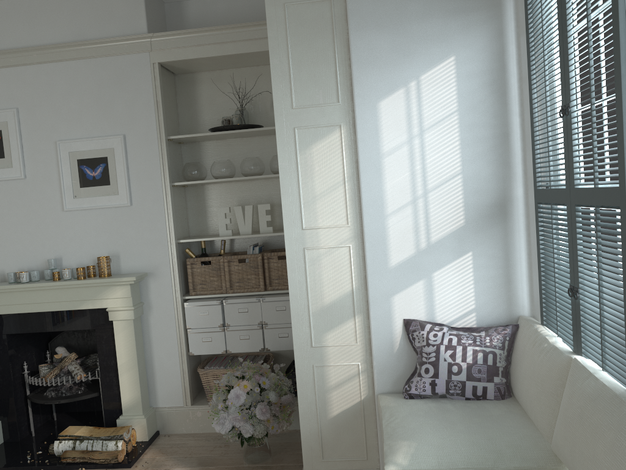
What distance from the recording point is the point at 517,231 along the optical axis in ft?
8.59

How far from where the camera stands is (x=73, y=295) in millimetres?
3741

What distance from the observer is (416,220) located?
2660 mm

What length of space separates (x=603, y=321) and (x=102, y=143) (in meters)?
3.29

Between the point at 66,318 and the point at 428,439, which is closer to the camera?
the point at 428,439

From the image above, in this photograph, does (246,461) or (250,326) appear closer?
(246,461)

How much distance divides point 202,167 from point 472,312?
219 centimetres

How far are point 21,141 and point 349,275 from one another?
8.79 feet

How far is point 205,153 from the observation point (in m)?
4.14

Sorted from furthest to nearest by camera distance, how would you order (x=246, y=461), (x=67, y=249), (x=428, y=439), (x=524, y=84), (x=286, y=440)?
(x=67, y=249)
(x=286, y=440)
(x=246, y=461)
(x=524, y=84)
(x=428, y=439)

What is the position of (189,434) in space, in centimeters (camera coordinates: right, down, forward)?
(-89, 143, 388)

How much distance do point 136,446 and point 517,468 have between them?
8.82 feet

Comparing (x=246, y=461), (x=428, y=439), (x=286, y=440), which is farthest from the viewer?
(x=286, y=440)

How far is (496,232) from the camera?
263 cm

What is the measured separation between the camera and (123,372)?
3.77 meters

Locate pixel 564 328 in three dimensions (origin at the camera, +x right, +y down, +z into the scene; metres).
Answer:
(1.01, 0.38, 2.18)

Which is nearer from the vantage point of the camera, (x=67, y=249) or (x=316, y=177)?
(x=316, y=177)

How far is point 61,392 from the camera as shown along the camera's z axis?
3933mm

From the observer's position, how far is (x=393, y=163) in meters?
2.65

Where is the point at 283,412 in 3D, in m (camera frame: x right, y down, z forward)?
(-0.18, 1.07, 3.28)

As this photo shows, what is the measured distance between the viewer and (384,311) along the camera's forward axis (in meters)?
2.71

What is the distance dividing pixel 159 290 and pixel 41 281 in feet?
2.70

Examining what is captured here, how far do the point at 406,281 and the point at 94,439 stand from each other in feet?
7.74
